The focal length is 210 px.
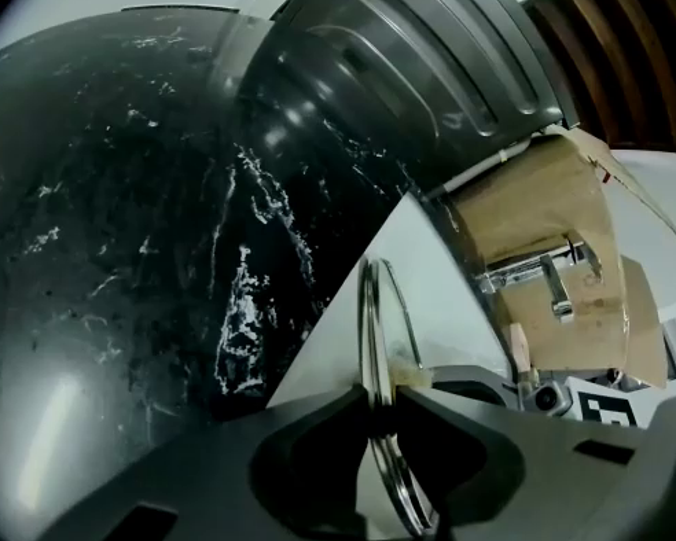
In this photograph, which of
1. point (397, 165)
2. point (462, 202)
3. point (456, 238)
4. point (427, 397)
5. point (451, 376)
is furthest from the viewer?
point (462, 202)

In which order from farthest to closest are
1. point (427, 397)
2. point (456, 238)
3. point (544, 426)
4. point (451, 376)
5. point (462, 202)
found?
point (462, 202)
point (456, 238)
point (451, 376)
point (427, 397)
point (544, 426)

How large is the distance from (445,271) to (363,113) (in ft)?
0.766

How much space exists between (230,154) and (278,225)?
0.043 meters

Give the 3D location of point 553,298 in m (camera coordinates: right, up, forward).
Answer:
(0.264, -0.031, 0.172)

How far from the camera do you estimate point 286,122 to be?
121 mm

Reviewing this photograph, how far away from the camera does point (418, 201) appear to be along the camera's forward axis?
0.237 metres

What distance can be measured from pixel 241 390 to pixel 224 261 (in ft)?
0.149

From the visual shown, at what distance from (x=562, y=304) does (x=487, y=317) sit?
0.134 meters

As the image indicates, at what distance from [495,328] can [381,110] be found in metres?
0.392

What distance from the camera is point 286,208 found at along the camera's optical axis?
0.327 ft

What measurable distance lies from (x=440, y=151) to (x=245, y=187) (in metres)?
0.443

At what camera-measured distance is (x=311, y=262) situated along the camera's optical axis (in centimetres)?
9.8

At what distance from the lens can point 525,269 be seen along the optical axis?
0.253 m

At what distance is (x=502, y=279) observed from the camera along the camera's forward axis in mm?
283

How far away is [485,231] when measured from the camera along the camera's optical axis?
321mm

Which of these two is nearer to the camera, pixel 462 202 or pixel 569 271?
pixel 569 271

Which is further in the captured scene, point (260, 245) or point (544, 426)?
point (260, 245)

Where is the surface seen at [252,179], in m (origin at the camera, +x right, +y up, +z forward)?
(-0.041, 0.043, 0.093)

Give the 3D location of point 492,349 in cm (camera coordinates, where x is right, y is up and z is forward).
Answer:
(28.6, -14.8, 30.3)

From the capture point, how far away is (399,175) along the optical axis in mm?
198

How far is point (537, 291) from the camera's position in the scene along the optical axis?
0.290 metres

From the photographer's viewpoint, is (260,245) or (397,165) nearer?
(260,245)
